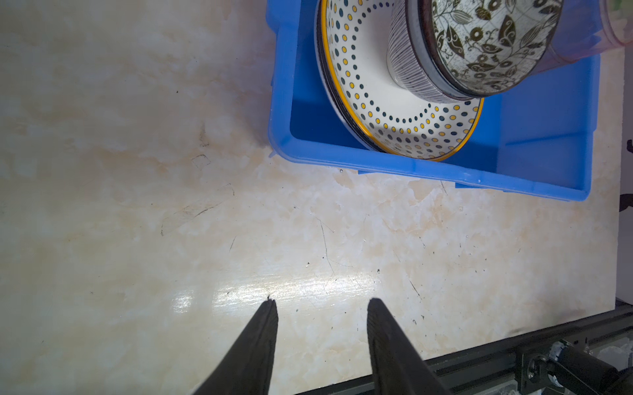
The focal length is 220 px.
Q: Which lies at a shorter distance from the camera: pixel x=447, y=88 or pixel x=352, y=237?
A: pixel x=447, y=88
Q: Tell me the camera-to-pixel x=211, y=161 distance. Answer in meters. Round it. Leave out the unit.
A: 0.21
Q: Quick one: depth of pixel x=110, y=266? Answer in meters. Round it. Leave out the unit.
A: 0.18
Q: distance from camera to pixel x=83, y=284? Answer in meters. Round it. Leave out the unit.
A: 0.18
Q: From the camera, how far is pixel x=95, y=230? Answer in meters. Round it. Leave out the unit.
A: 0.18
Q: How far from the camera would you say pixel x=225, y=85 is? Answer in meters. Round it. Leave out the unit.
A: 0.21
